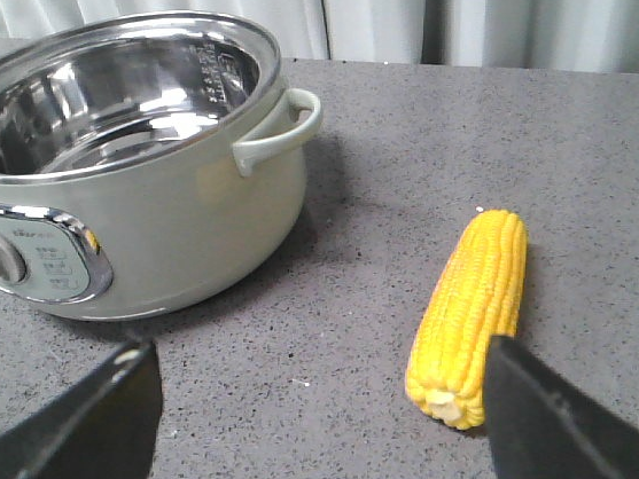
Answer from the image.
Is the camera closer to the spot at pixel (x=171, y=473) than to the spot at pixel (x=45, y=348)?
yes
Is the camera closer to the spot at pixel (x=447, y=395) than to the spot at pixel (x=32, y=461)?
no
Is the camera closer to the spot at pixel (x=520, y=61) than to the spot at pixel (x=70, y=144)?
no
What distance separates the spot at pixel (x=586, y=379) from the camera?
approximately 32.4 centimetres
